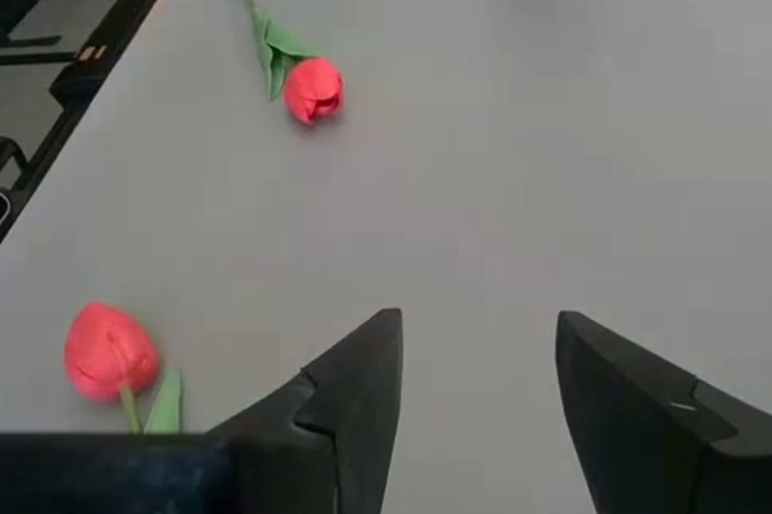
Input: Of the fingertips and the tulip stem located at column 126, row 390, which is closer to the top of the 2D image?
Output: The fingertips.
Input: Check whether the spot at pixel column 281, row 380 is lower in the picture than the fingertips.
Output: Yes.
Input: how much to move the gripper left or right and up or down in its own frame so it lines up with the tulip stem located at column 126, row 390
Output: Left: 5.7 in, down: 3.3 in.
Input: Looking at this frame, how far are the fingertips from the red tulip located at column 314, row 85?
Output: 10.2 in.
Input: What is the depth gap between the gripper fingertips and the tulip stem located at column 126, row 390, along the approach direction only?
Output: 3.5 in.
